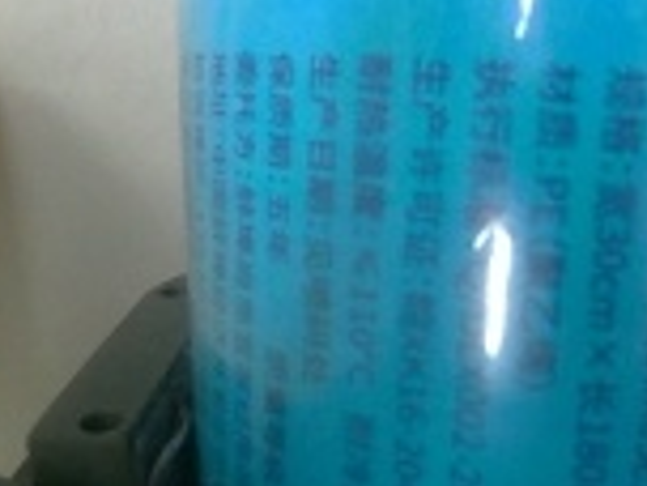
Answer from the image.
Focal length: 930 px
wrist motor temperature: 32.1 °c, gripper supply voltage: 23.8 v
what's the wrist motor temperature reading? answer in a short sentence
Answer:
the wrist motor is at 32.1 °c.
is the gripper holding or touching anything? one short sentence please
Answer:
there's a blue cylinder right up against the dark gripper part, but it's not clear if it's actually being held.
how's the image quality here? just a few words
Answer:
blurry, with some bright glare
Let me know the depth of the point at (x=202, y=91). Give it in mm. Just the number.
Answer:
67
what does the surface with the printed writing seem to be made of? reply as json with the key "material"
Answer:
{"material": "plastic"}
